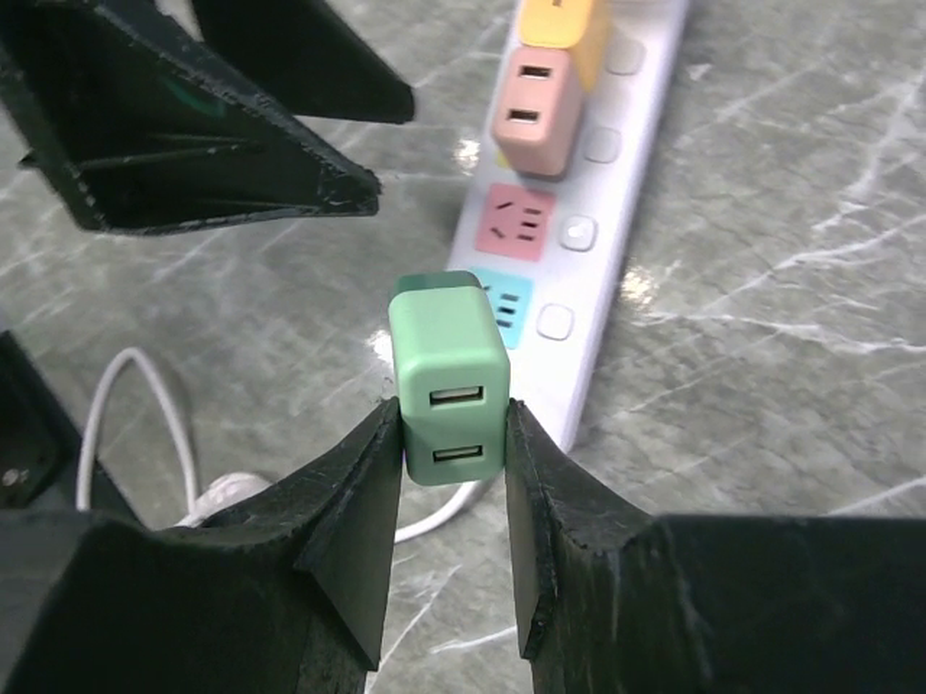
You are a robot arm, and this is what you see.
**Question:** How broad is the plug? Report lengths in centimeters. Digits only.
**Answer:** 2.5

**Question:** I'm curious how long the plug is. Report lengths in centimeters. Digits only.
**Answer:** 5.5

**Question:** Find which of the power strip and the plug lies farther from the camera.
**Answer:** power strip

